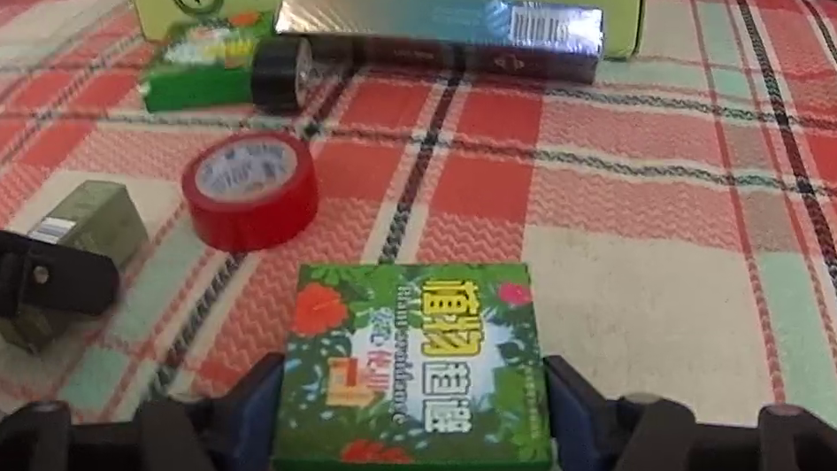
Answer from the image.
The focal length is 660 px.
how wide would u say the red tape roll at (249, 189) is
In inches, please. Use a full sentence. The true width of the red tape roll at (249, 189) is 1.7 inches.
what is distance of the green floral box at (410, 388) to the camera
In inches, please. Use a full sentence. In this image, the depth of the green floral box at (410, 388) is roughly 5.0 inches.
